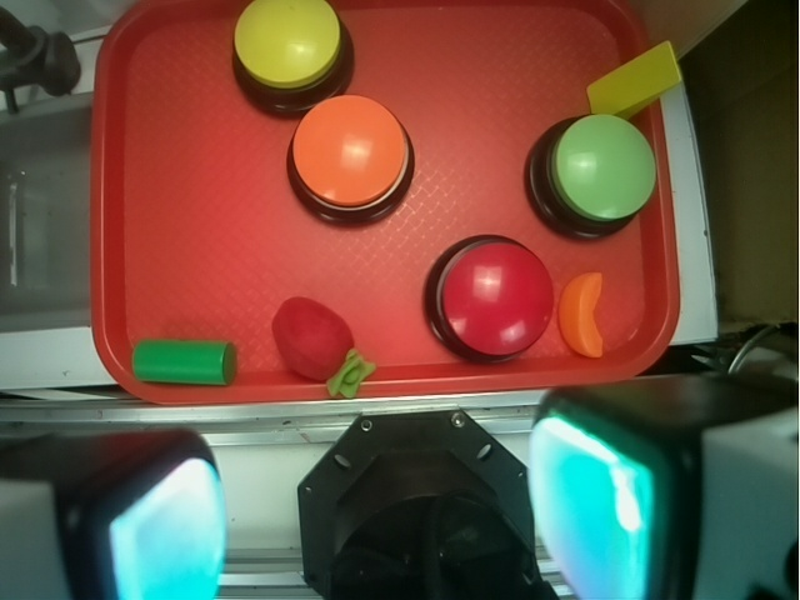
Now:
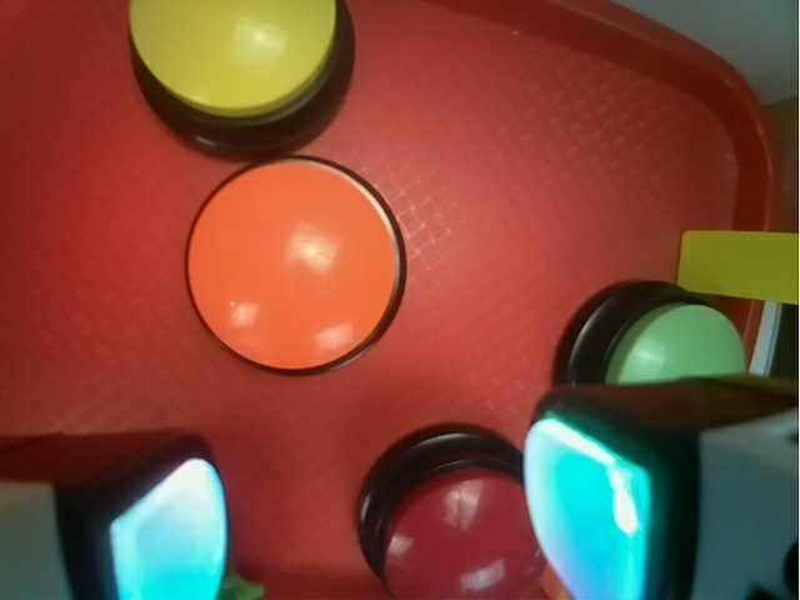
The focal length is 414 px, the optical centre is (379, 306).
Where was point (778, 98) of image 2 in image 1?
out of view
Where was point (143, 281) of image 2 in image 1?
[263, 196]
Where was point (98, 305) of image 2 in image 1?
[240, 216]
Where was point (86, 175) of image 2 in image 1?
[220, 146]
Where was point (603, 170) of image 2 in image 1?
[518, 66]
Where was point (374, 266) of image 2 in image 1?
[391, 139]
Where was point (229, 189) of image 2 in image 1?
[305, 118]
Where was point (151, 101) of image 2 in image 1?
[250, 94]
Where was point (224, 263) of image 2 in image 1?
[310, 155]
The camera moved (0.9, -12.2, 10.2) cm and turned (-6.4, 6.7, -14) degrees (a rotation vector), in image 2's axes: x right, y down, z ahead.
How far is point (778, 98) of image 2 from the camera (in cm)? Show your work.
In image 1: out of view, so can't triangulate
Estimated depth ≈ 17.9 cm
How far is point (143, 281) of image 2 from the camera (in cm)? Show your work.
In image 1: (263, 196)
Lens distortion: small
Without the rotation = (263, 196) rotated by (6.4, -6.7, 14) degrees = (242, 106)
Disparity in y = 106 − 281 = -175 px
Pixels from centre = 106 − 306 = -200 px
Depth = (focal length × move down − pixels from centre × move ahead) ÷ disparity = (414 × (-12.2) − (-200) × 10.2) ÷ (-175) = (-5050.8 − (-2040)) ÷ (-175) = -3010.8 ÷ (-175) = 17.2 cm
